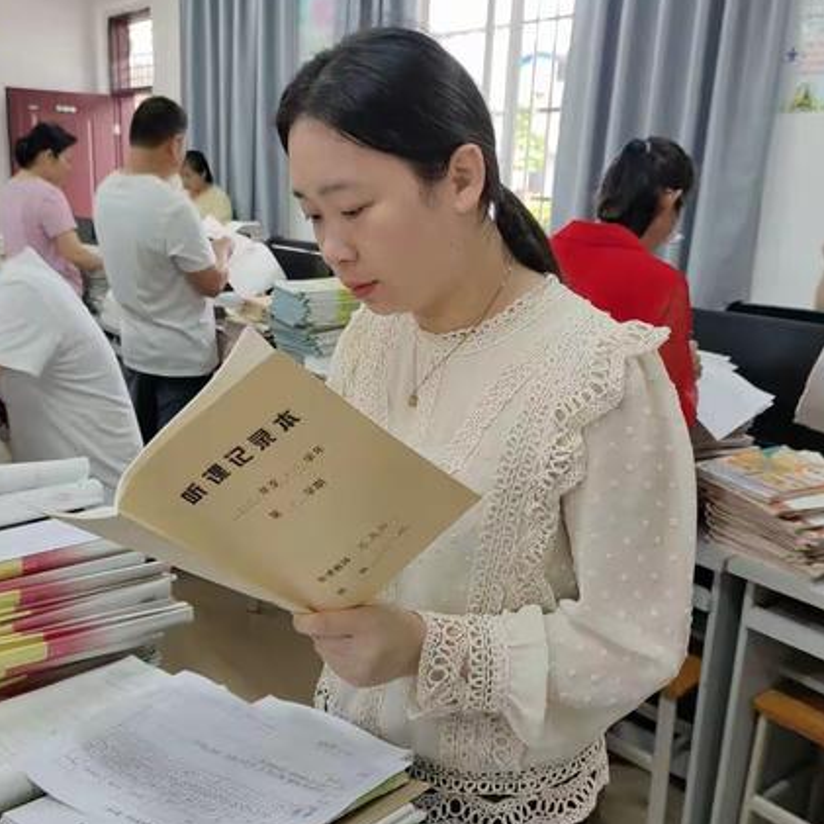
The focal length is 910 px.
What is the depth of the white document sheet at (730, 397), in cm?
202.1
